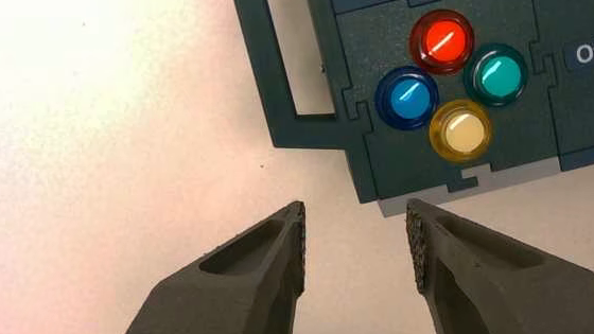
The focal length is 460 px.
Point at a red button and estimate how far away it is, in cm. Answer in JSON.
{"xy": [441, 39], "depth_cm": 22.4}
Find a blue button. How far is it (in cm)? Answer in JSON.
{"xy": [411, 95], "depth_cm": 22.8}
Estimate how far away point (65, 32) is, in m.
0.309
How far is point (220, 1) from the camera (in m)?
0.309
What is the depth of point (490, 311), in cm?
8.2
